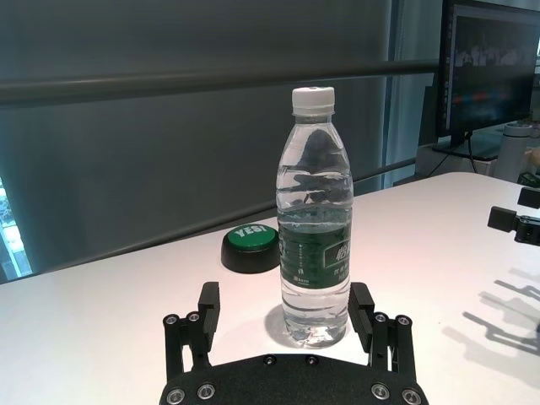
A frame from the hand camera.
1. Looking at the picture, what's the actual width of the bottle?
6.0 centimeters
